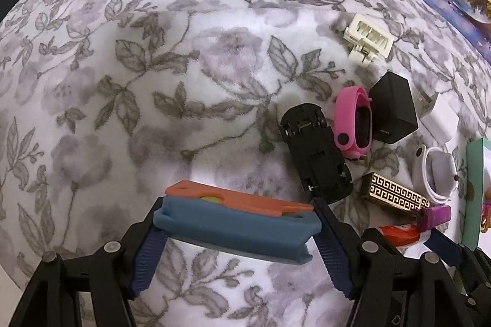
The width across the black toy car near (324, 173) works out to 31 millimeters.
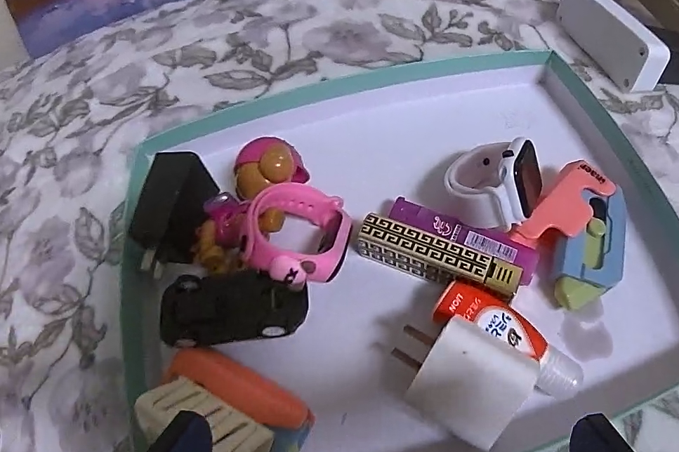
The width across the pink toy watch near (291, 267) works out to 48 millimeters.
